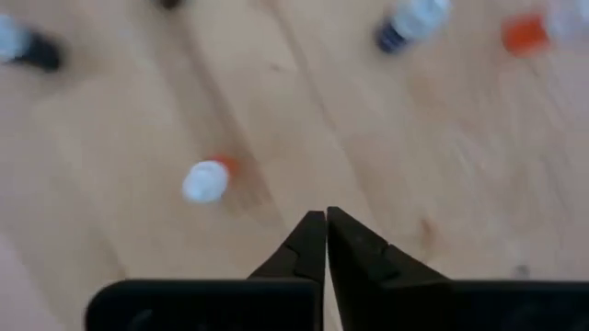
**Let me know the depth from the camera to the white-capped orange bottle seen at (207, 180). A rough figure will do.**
120 mm

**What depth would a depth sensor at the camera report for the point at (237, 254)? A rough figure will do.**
168 mm

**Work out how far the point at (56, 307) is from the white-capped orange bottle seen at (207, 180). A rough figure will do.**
132 mm

